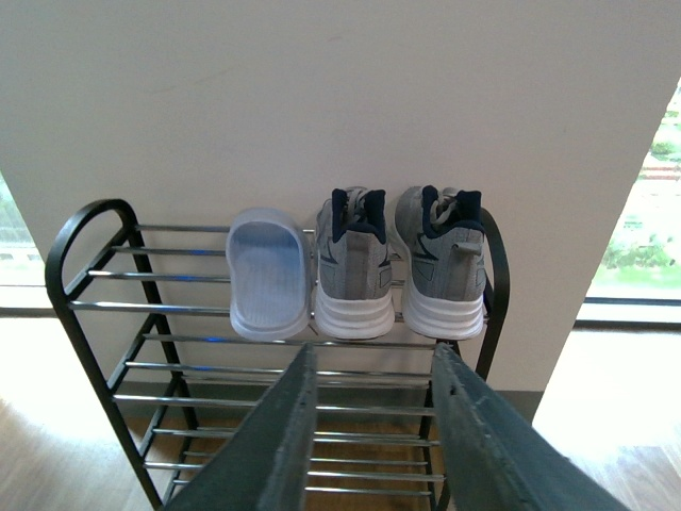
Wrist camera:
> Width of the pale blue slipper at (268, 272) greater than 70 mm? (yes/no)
yes
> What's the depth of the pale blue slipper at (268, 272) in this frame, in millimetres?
roughly 478 mm
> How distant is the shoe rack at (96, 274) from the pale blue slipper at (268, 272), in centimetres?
roughly 21.2 cm
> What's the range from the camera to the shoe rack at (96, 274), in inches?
roughly 19.8 in
